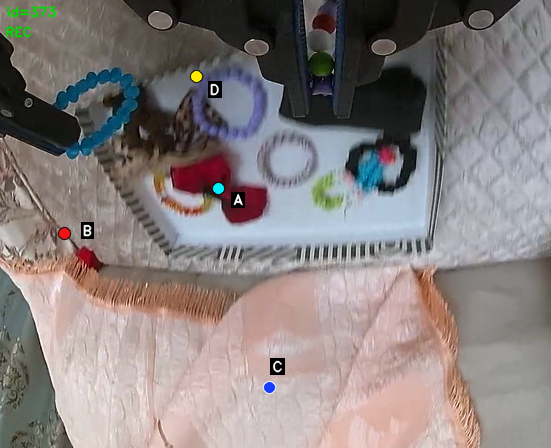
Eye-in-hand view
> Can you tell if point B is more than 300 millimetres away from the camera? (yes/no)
Yes
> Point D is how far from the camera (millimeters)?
Approx. 242 millimetres
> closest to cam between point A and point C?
Point A
